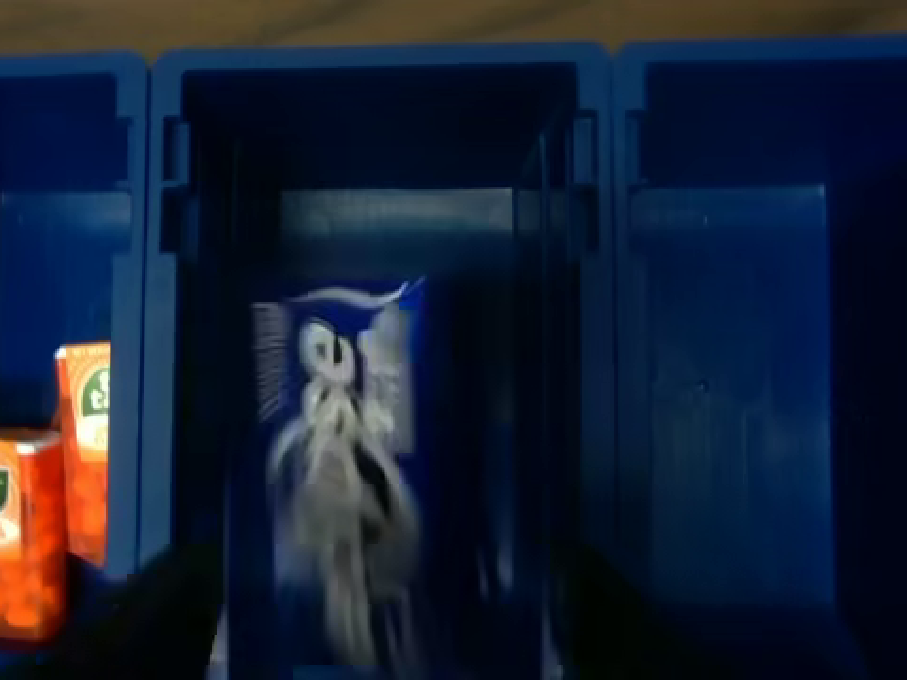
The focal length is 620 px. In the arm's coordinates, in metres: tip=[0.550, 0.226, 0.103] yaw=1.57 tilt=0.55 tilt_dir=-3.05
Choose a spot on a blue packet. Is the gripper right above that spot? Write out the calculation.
Blue packet: pixel (339, 475)
Going straight down, the gripper lands at: (411, 479)
Error right in the image: about -0.018 m
Error up in the image: about 0.001 m
Image right, in the arm's axes = (cos(yaw), sin(yaw)) = (cos(1.57), sin(1.57)) = (0.001, 1.000)
Image up, in the arm's axes = (-sin(yaw), cos(yaw)) = (-1.000, 0.001)
Move = error right * image right + error up * image up = -0.018 * (0.001, 1.000) + 0.001 * (-1.000, 0.001) = (-0.001, -0.018) m
Target = tip + move = (0.550, 0.226) + (-0.001, -0.018) = (0.549, 0.208) m
Length of the move = sqrt((-0.001)^2 + (-0.018)^2) = 0.018 m
Lined up (within 0.02 m)? 0.018 < 0.02, so yes
